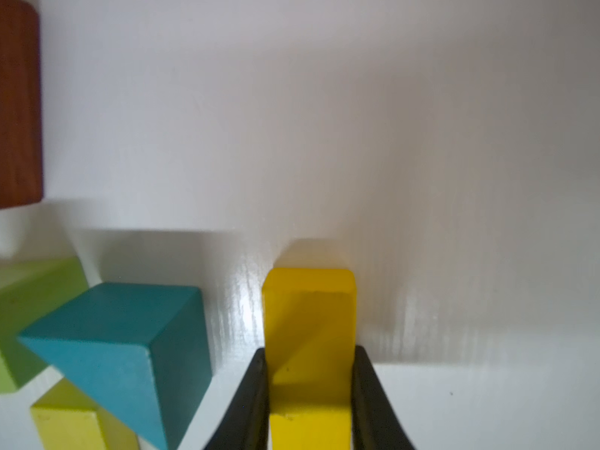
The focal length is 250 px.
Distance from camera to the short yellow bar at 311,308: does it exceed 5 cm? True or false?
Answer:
True.
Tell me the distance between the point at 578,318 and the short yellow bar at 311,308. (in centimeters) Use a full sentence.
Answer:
The point at 578,318 and the short yellow bar at 311,308 are 10.2 cm apart.
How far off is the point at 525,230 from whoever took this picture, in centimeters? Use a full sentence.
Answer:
Looking through the camera, the point at 525,230 is about 8.5 cm away.
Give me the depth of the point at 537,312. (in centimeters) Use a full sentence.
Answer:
The photo places the point at 537,312 at a depth of 9.3 cm.
